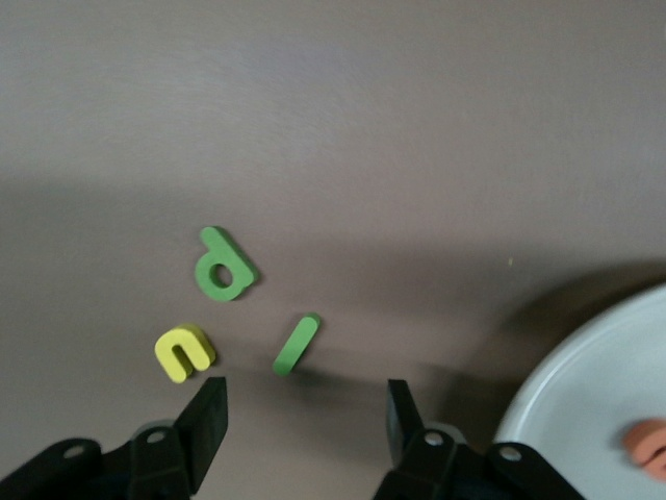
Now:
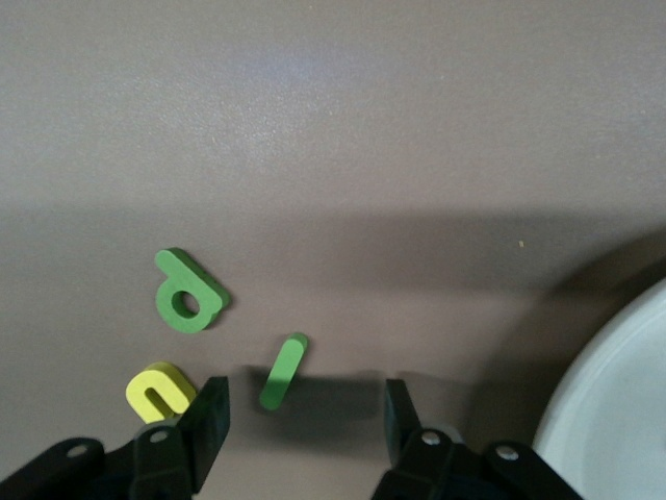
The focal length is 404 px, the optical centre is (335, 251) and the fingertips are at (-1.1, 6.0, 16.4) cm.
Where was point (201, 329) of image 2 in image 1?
[230, 299]
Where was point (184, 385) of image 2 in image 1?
[207, 347]
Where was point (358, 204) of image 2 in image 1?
[381, 211]
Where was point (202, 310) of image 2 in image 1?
[234, 283]
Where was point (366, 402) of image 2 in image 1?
[364, 380]
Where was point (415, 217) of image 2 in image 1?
[427, 228]
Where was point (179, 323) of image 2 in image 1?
[212, 291]
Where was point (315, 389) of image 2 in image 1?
[321, 364]
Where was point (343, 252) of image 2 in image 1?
[362, 249]
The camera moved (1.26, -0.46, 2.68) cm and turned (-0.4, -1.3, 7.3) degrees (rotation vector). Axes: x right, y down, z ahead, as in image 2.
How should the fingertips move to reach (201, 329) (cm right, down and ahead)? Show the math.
In image 1: (230, 299)
Lens distortion: small
Without the rotation = (230, 299) rotated by (0.4, 1.3, -7.3) degrees = (247, 308)
Parallax in x = 247 − 201 = 46 px
Pixels from centre = 247 − 335 = -88 px
Depth = (focal length × move right − pixels from centre × move ahead) / parallax = (404 × 1.26 − (-88) × 2.68) / 46 = (509.04 − (-235.84)) / 46 = 744.88 / 46 = 16.2 cm
Right of the camera = (x − centre x) × depth / focal length = (201 − 335) × 16.2 / 404 = -5.4 cm
Down from the camera = (y − centre y) × depth / focal length = (329 − 251) × 16.2 / 404 = 3.1 cm
From the fingertips = (right, down, depth) − fingertips = (-5.4, 3.1, 16.2) − (-1.1, 6.0, 16.4) = (-4.3, -2.9, -0.2) cm
Between the fingers? no
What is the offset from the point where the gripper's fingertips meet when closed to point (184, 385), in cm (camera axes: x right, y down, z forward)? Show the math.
In image 1: (207, 347)
Lens distortion: small
Without the rotation = (207, 347) rotated by (0.4, 1.3, -7.3) degrees = (230, 358)
Parallax in x = 230 − 184 = 46 px
Pixels from centre = 230 − 335 = -105 px
Depth = (focal length × move right − pixels from centre × move ahead) / parallax = (404 × 1.26 − (-105) × 2.68) / 46 = (509.04 − (-281.4)) / 46 = 790.44 / 46 = 17.2 cm
Right of the camera = (x − centre x) × depth / focal length = (184 − 335) × 17.2 / 404 = -6.4 cm
Down from the camera = (y − centre y) × depth / focal length = (385 − 251) × 17.2 / 404 = 5.7 cm
From the fingertips = (right, down, depth) − fingertips = (-6.4, 5.7, 17.2) − (-1.1, 6.0, 16.4) = (-5.3, -0.3, 0.8) cm
Between the fingers? no
